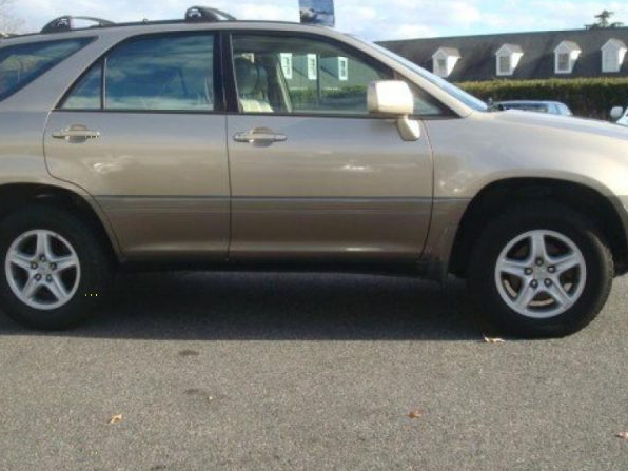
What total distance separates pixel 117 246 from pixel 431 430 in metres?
2.39

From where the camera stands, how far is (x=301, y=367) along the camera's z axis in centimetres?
453

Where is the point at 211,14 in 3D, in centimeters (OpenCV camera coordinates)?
(-65, -141, 526)

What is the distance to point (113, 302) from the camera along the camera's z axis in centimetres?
595

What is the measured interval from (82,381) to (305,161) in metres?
1.76

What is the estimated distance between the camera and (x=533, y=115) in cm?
518

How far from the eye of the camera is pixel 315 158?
486 centimetres

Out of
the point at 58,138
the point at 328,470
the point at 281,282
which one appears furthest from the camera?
the point at 281,282

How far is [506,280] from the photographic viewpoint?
5013 mm

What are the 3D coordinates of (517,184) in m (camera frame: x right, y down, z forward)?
(1.21, -0.30, 4.96)

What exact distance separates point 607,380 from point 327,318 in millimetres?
1890

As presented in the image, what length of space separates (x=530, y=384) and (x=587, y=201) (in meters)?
1.33

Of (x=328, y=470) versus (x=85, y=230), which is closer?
(x=328, y=470)

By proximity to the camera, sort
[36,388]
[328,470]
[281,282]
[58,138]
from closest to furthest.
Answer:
[328,470] → [36,388] → [58,138] → [281,282]

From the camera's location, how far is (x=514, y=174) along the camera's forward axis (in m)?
4.81

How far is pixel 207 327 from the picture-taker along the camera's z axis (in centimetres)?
533

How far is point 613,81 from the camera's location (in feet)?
111

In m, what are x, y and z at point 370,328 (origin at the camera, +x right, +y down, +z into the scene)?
(0.36, 0.59, 5.27)

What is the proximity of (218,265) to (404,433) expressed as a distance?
6.31 feet

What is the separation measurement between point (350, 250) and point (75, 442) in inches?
81.0

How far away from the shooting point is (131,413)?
389cm

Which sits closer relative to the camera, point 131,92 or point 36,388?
point 36,388

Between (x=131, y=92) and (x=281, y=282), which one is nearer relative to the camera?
(x=131, y=92)
